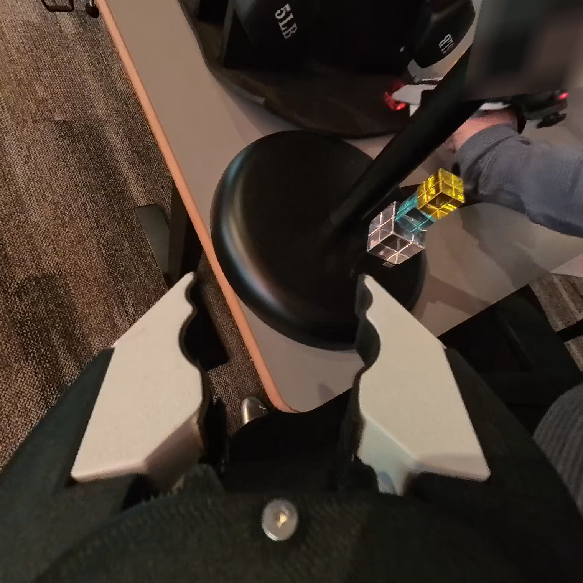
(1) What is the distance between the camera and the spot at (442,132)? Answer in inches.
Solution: 8.1 in
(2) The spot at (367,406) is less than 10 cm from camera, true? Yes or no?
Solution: Yes
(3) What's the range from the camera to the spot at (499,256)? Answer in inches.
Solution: 18.2 in
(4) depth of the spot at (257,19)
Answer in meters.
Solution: 0.293 m
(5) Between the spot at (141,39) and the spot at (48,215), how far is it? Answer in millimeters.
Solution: 769 mm
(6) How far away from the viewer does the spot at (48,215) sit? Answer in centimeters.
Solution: 88.7 cm
